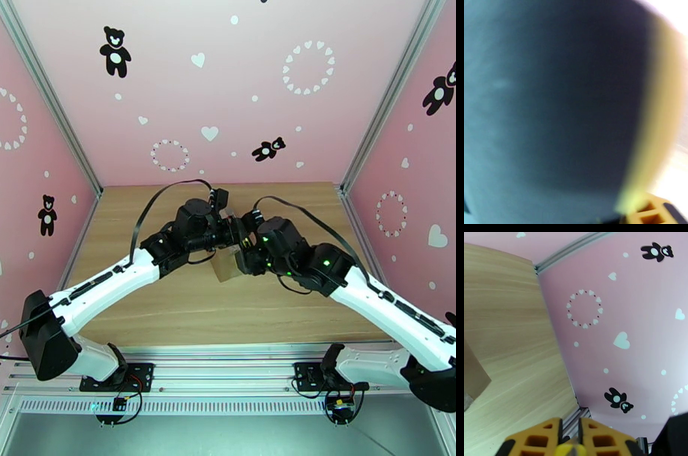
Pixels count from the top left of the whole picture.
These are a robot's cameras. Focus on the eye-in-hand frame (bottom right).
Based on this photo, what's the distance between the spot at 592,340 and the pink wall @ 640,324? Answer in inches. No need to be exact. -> About 9 in.
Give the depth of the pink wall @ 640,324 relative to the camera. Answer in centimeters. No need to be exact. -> About 56 cm.
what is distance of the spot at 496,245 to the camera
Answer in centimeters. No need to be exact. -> About 43 cm.
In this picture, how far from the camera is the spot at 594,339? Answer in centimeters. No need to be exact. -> About 66 cm.
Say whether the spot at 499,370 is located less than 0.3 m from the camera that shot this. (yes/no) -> No.
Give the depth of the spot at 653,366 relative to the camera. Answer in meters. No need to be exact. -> About 0.56 m.
